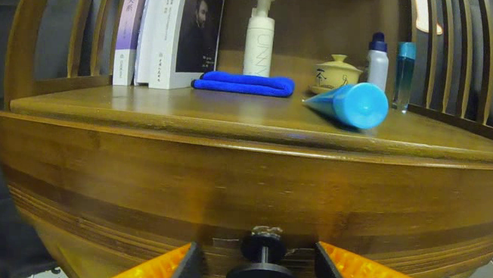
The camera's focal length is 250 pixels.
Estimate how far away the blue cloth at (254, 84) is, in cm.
35.4
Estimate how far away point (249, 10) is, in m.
0.441
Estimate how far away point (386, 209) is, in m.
0.133
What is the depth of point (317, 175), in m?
0.128
